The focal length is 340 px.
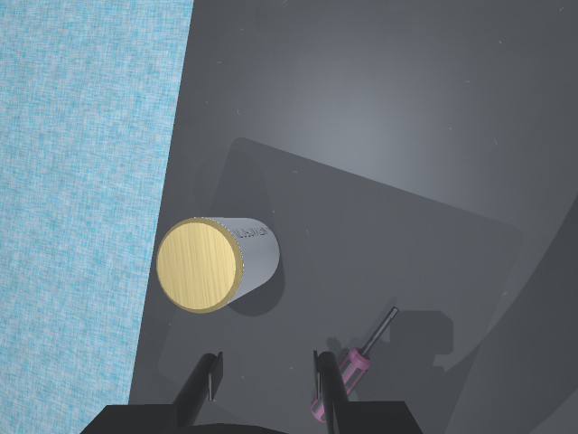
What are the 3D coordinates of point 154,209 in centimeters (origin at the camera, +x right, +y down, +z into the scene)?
(-44.4, -2.5, 114.3)

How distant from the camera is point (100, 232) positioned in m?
1.19

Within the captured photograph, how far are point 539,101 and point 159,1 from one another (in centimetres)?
122.8

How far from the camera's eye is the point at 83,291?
3.968 feet

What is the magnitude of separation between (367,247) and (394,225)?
0.03 m

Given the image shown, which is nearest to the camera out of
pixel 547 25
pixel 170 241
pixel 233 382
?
pixel 170 241

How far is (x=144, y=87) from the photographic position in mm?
1156

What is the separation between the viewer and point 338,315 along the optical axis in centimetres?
34.5

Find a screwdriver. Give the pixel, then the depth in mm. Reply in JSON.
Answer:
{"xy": [354, 366], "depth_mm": 319}

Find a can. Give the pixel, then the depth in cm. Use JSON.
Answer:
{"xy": [215, 261], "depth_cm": 25.9}

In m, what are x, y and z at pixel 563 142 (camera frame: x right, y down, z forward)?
(0.239, -0.065, 0.301)

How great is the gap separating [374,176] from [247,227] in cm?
13.5

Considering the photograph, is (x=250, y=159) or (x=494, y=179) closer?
(x=494, y=179)

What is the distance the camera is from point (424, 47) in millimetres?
330

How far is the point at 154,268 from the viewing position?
1.309 feet

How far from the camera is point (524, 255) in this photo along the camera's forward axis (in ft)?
1.01

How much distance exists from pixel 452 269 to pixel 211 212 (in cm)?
25.0

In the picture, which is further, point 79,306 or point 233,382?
point 79,306

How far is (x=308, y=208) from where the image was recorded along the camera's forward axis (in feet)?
1.16
